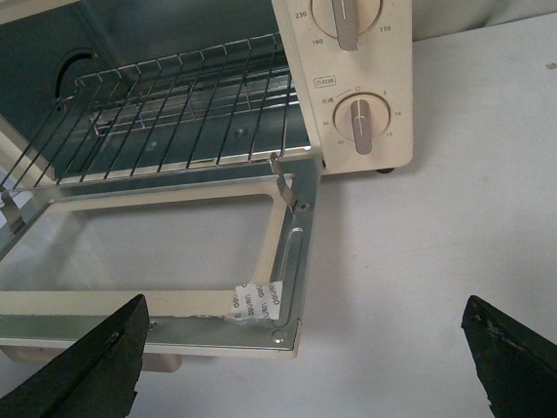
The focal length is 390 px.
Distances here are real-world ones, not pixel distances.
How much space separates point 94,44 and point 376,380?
445 millimetres

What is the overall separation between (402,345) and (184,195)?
0.196m

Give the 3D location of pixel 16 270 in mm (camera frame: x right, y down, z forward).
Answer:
(-208, 49, 297)

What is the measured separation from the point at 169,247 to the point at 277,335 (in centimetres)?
17.8

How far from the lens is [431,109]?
0.361 metres

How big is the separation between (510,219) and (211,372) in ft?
0.748

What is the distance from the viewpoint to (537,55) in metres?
0.369

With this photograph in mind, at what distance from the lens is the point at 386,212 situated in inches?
11.80

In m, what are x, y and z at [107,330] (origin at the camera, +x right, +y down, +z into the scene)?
(-0.036, 0.026, 0.080)

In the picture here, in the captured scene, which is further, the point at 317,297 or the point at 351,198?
the point at 351,198

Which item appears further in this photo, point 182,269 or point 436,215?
point 182,269

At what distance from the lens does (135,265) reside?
1.087ft

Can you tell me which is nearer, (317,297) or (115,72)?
(317,297)

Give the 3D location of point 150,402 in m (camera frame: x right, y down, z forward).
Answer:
(-0.085, 0.129, 0.250)

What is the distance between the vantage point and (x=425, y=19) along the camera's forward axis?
1.346 feet

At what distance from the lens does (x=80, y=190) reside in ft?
1.149

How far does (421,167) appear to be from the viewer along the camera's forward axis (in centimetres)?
32.0

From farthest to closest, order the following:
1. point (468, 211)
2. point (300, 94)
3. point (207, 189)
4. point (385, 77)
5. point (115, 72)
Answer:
point (115, 72)
point (207, 189)
point (468, 211)
point (300, 94)
point (385, 77)

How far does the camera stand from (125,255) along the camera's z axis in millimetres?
342

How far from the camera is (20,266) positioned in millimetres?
303

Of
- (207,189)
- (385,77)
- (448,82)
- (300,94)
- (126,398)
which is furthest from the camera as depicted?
(448,82)

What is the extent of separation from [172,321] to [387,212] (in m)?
0.178

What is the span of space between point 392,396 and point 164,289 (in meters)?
0.185
